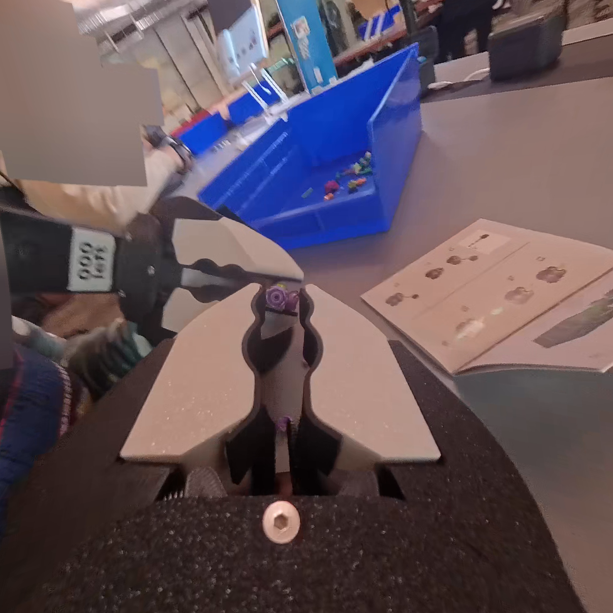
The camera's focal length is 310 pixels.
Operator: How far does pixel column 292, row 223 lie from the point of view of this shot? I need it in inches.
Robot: 12.9in
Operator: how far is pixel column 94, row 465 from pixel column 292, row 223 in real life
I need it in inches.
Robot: 11.6in
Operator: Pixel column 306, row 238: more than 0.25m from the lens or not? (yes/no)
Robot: yes
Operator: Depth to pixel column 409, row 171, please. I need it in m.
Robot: 0.394m
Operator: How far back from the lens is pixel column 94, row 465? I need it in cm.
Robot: 5.8cm
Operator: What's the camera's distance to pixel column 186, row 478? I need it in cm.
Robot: 6.1cm
